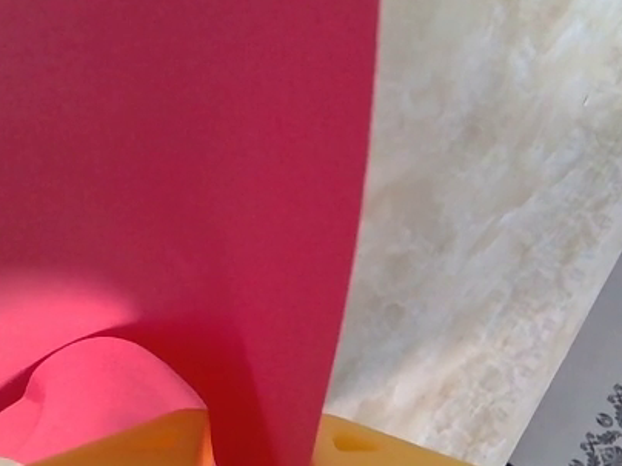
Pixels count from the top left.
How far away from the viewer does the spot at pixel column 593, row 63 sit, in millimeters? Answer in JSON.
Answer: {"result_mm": 271}
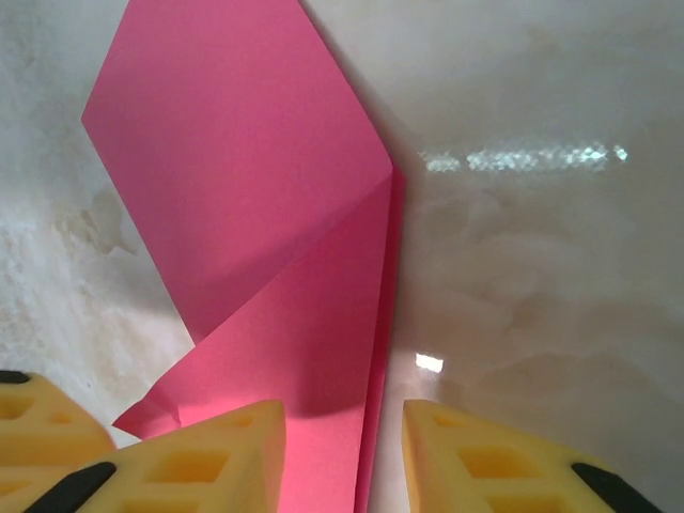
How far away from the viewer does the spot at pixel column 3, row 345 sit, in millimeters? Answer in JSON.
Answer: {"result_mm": 352}
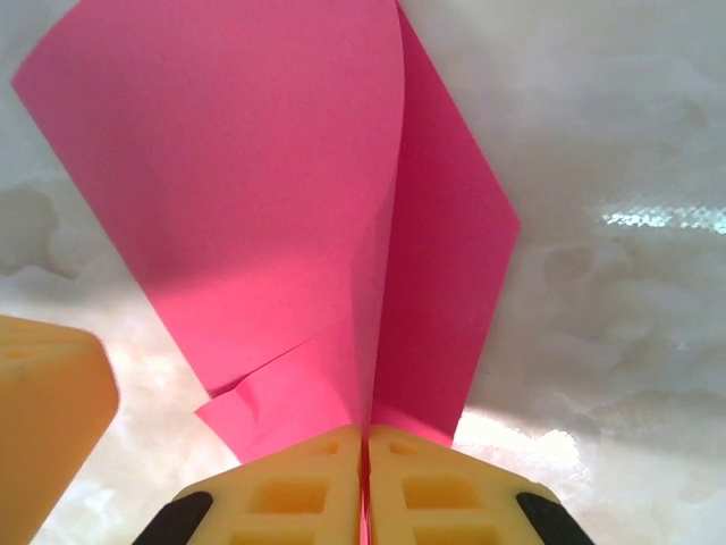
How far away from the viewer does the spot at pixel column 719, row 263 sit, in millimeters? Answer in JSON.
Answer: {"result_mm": 84}
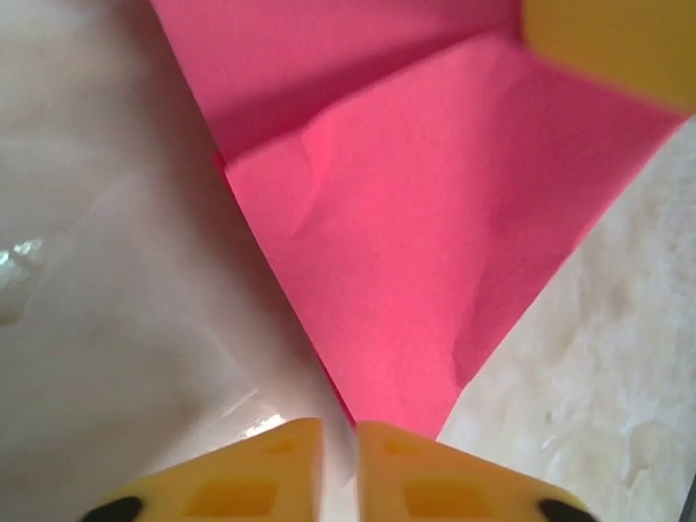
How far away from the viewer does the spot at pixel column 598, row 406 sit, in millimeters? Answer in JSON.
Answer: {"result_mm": 235}
